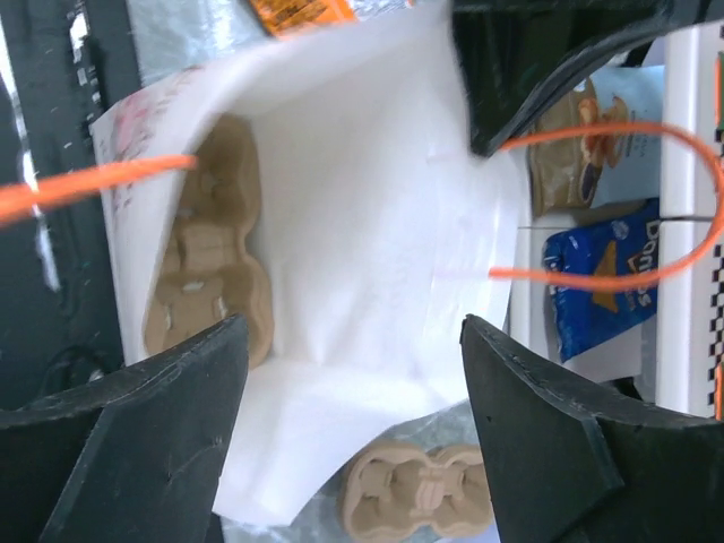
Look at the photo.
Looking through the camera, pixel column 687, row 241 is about 16.0 inches away.
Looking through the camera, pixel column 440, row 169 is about 10.5 inches away.
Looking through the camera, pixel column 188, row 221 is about 14.0 inches away.
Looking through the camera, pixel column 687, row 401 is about 16.3 inches away.
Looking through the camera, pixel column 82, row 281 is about 15.8 inches away.
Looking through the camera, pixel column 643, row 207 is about 25.9 inches away.
